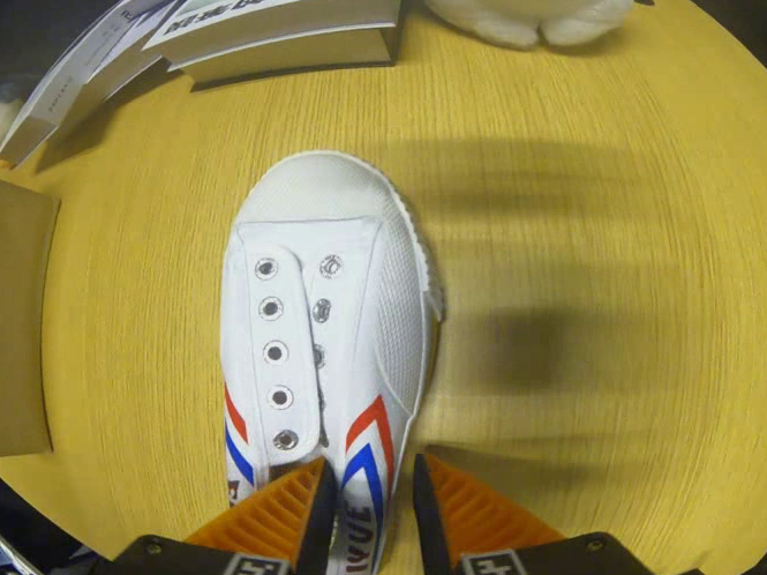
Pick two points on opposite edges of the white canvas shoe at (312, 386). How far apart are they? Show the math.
True size ≈ 7.7 cm
Edge pixels: (226, 386), (426, 386)
Apparent size = 426 - 226 = 200 px
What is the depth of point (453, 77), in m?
0.175
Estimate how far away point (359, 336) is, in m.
0.128
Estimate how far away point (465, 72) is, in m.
0.174
